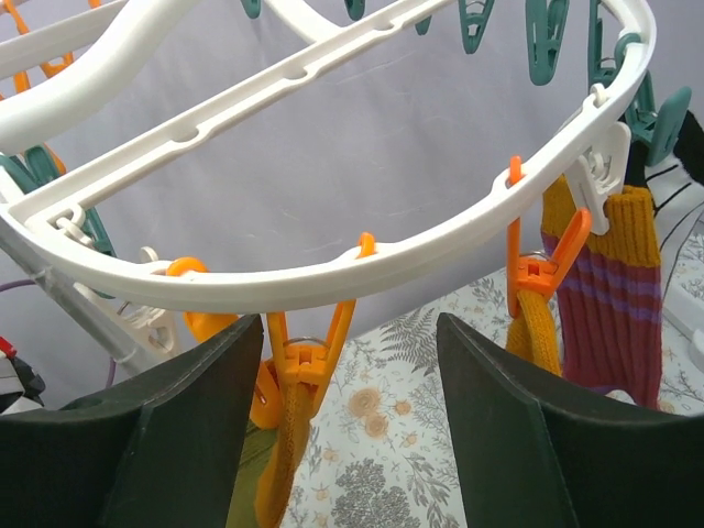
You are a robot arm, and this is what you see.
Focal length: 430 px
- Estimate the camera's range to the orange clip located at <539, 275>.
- 173 mm
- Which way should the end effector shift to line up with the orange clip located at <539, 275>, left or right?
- right
